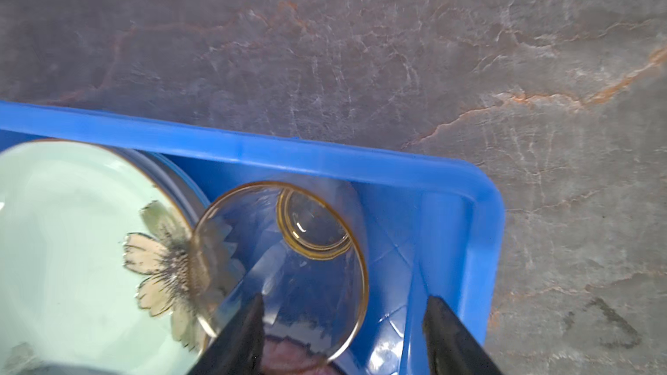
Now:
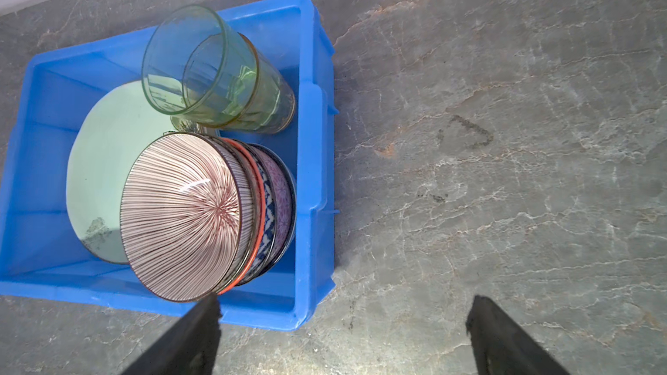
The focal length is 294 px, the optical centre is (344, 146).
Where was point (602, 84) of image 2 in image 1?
out of view
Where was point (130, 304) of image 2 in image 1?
out of view
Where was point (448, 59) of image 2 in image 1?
[610, 214]
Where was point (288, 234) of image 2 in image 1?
out of view
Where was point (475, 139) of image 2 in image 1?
[616, 337]
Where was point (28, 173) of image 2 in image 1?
out of view
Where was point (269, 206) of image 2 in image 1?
out of view
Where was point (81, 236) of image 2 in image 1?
out of view
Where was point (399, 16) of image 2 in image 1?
[551, 120]
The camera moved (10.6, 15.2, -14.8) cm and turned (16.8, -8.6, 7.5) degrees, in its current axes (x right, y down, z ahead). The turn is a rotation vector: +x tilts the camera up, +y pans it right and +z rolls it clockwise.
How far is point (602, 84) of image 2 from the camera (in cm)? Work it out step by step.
Same point in image 1: out of view, so can't triangulate
Estimated depth ≈ 25.6 cm
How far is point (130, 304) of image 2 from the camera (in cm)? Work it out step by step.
Same point in image 1: out of view, so can't triangulate
Estimated depth ≈ 24.4 cm
